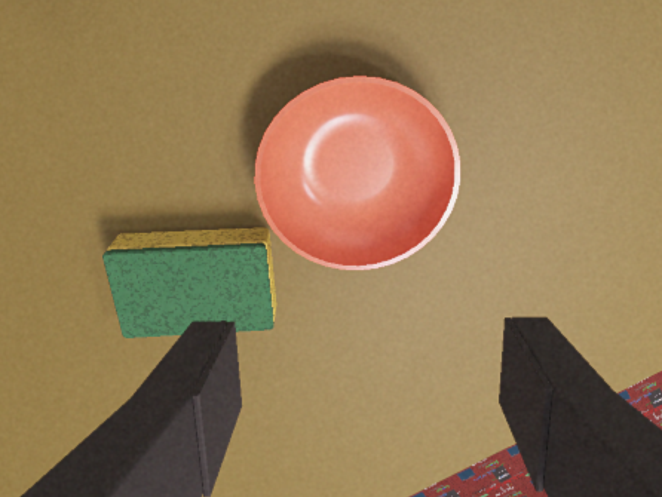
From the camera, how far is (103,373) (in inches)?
15.93

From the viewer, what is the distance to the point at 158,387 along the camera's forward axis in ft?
0.320

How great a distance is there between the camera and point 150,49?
11.65 inches

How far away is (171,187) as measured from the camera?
0.336 m

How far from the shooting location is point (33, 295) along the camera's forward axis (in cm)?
37.2

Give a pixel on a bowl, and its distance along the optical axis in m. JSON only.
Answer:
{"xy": [356, 172], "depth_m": 0.329}

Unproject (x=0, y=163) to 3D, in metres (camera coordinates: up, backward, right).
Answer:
(0.052, -0.327, -0.199)

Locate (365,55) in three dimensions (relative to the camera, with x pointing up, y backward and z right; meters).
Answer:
(0.114, -0.298, 0.021)

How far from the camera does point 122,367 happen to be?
0.403m

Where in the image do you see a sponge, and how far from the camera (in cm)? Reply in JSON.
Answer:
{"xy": [192, 281], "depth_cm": 33.5}

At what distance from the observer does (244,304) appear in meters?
0.345

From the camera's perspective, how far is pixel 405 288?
14.79 inches
